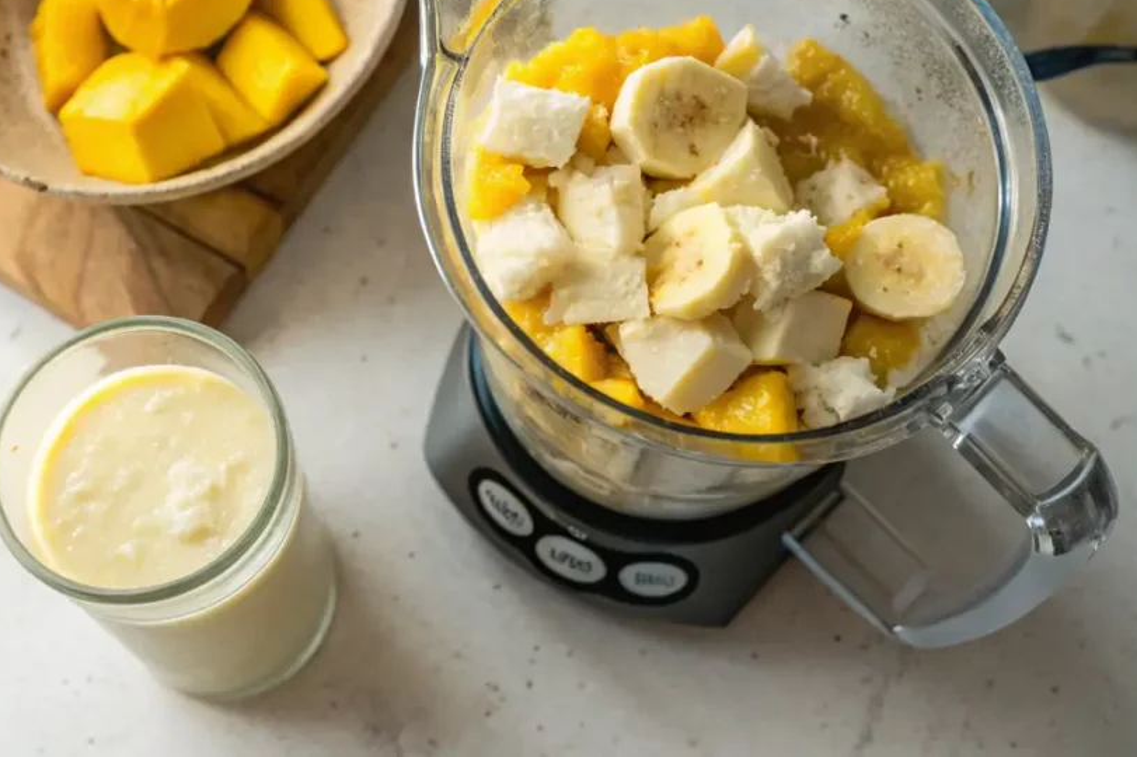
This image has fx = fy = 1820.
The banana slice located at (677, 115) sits 0.44 m from the camera.
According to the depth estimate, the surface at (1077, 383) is 0.53 m from the camera.
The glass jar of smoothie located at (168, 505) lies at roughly 0.45 m from the camera.
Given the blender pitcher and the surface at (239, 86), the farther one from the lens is the surface at (239, 86).
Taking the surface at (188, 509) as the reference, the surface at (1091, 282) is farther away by 0.09 m.
